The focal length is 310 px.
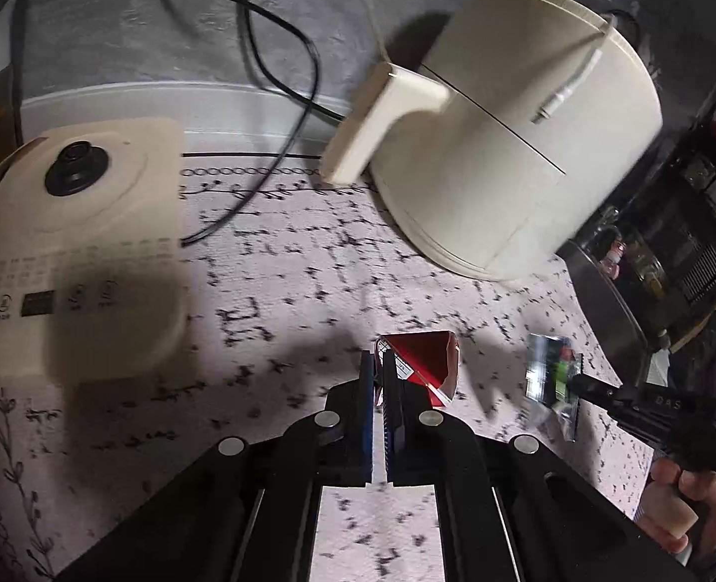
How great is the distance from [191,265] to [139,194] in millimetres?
60

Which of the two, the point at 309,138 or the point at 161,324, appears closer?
the point at 161,324

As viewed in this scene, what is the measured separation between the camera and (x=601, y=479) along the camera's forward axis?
0.627 feet

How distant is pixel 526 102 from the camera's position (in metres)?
0.152

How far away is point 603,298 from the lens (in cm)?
54.2

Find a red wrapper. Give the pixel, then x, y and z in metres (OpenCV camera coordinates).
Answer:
(428, 366), at (0.030, 0.033, 0.129)

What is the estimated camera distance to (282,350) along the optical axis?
16.8 centimetres

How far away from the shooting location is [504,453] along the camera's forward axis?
0.222 ft

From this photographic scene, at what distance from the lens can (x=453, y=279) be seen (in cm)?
27.0

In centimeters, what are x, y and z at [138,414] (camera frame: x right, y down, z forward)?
(-10.7, 6.0, 11.3)

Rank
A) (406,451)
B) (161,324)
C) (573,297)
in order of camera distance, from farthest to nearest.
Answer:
(573,297) > (161,324) > (406,451)

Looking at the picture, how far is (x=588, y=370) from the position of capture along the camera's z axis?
28.0 centimetres

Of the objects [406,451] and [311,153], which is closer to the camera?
[406,451]

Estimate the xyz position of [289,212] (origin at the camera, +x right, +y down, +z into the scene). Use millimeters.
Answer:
(-56, -63, 238)

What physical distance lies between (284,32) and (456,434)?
13.16 inches

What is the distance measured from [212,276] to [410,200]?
6.62 inches

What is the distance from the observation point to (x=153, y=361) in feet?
0.361

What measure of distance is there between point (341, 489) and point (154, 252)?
0.155 m
